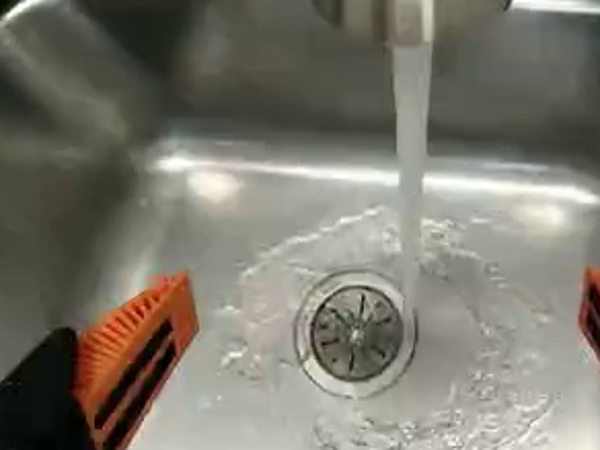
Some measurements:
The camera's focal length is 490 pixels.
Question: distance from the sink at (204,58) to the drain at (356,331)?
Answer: 0.280 m.

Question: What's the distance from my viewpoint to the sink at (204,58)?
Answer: 0.420 m.

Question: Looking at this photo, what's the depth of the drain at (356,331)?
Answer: 0.473 m.

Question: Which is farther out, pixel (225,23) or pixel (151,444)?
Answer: Pixel (151,444).

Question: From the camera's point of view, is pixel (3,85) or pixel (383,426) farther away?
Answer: Pixel (383,426).

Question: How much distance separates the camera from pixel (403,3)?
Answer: 0.106 m.

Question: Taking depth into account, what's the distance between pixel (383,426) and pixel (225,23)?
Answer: 0.361 m.

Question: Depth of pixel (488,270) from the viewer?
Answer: 0.448 m.

